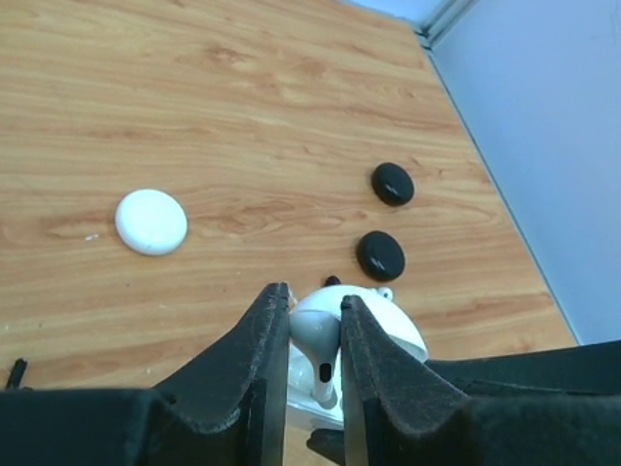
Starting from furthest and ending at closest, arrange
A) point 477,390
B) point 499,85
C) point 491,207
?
point 499,85, point 491,207, point 477,390

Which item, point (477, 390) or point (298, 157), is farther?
point (298, 157)

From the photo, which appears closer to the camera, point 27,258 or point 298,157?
point 27,258

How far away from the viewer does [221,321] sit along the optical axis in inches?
15.18

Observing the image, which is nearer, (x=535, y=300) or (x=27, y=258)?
(x=27, y=258)

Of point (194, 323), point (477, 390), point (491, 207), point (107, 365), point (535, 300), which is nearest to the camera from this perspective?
point (477, 390)

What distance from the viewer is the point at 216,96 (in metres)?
0.502

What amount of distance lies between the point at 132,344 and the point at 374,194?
30.2 centimetres

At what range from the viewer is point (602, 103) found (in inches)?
27.25

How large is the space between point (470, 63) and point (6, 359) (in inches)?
30.29

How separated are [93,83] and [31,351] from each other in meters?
0.222

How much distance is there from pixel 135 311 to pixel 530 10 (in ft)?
2.285

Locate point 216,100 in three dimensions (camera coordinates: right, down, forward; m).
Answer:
(-0.086, -0.122, 0.500)

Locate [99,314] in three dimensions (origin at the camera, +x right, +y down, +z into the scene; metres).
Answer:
(-0.133, 0.051, 0.340)

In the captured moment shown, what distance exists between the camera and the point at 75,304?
335mm

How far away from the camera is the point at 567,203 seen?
0.734m

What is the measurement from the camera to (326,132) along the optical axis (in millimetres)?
568

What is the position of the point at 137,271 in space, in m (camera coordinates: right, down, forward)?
(-0.117, 0.026, 0.369)

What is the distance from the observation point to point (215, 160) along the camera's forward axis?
0.461 m

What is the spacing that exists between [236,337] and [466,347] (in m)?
0.453

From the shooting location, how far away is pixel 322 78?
2.016 ft

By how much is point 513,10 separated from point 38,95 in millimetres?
669

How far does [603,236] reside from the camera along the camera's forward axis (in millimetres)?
696
